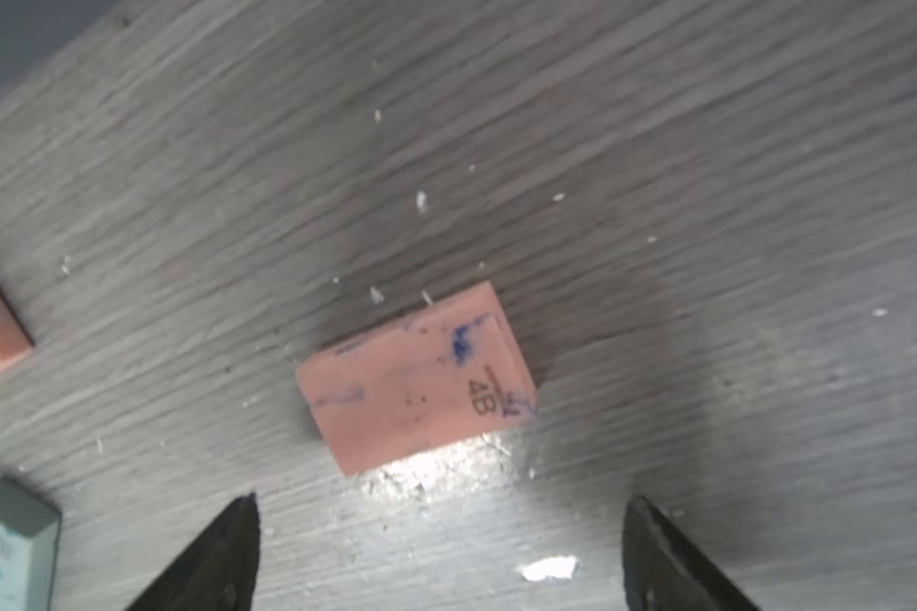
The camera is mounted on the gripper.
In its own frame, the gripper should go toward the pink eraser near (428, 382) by 0.2 inches to the left and 1.0 inches up.
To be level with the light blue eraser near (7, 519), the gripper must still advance 1.0 inches.
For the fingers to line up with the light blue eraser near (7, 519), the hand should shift 5.2 inches to the left.
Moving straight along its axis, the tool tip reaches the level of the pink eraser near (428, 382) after 0.3 inches.
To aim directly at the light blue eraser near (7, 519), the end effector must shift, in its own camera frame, down.
